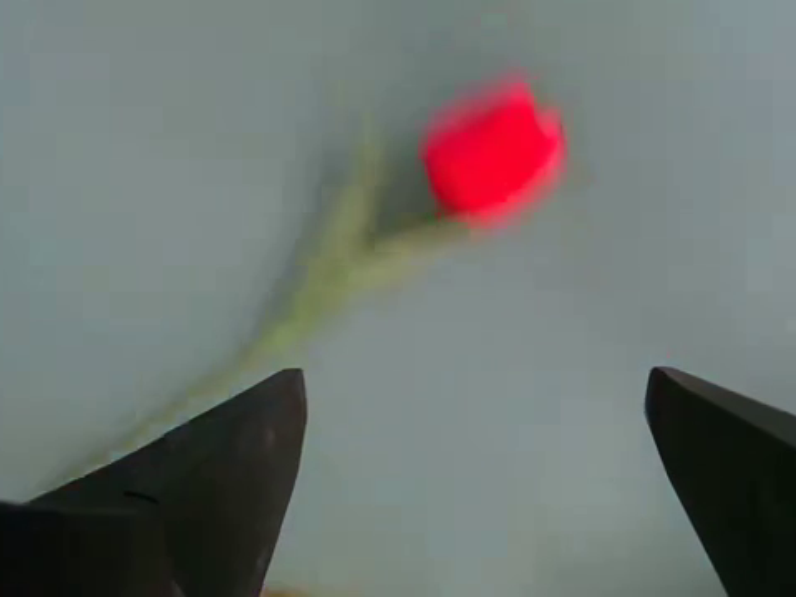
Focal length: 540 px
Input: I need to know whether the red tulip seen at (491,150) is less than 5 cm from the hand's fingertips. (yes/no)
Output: No.
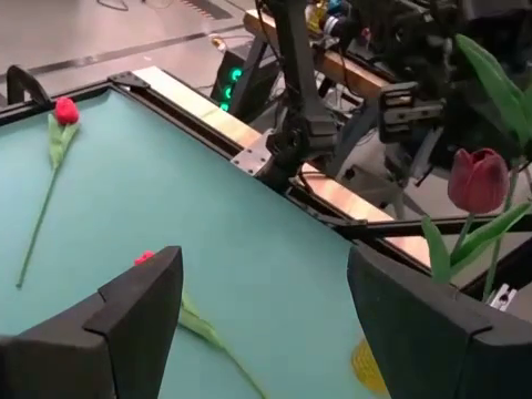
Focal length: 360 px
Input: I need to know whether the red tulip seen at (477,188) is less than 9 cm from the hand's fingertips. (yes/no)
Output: No.
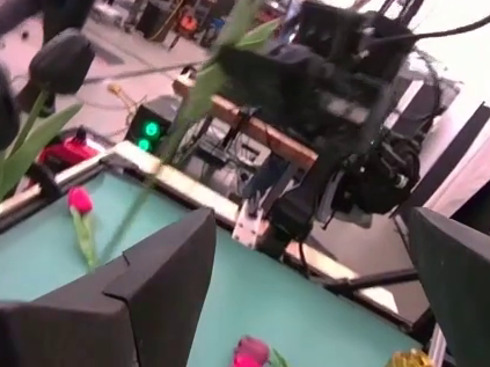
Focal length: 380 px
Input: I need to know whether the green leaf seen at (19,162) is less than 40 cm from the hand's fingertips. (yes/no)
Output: Yes.
